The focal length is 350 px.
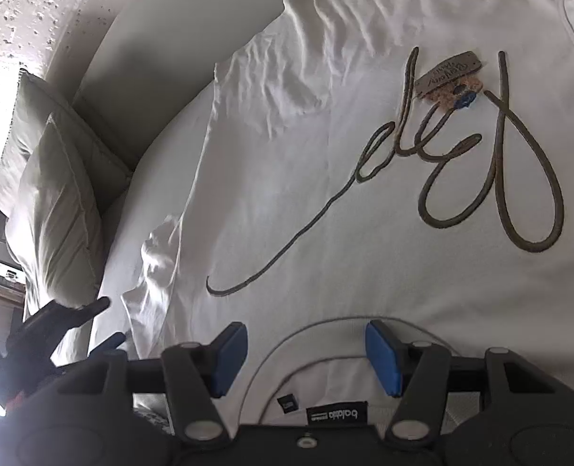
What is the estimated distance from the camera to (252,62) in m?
0.467

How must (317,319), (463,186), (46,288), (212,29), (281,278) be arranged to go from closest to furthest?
(463,186) < (317,319) < (281,278) < (212,29) < (46,288)

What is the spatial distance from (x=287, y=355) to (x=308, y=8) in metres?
0.439

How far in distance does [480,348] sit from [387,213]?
0.093 metres

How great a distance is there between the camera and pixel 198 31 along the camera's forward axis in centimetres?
55.4

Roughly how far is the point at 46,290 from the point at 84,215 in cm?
22.3

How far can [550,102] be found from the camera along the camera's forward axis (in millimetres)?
138

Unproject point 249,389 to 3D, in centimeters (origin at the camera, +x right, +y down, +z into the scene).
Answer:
(-2.5, 10.0, 21.0)

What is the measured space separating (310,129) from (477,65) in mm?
150

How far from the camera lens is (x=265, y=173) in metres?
0.313

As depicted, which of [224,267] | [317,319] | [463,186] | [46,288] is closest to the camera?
[463,186]

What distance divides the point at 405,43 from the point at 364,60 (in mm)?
43

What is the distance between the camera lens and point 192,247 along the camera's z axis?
1.190ft

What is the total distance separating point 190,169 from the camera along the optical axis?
0.471 m

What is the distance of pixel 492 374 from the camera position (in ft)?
0.228

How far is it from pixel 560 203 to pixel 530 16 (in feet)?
0.487

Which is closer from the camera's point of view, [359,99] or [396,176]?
[396,176]

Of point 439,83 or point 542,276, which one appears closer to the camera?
point 542,276

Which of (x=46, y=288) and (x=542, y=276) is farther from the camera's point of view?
(x=46, y=288)

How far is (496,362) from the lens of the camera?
7.5cm

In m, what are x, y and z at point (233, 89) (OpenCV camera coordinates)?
(-0.080, -0.208, 0.478)

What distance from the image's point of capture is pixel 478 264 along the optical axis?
0.140 meters

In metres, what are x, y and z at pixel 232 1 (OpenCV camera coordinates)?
(-0.097, -0.390, 0.496)
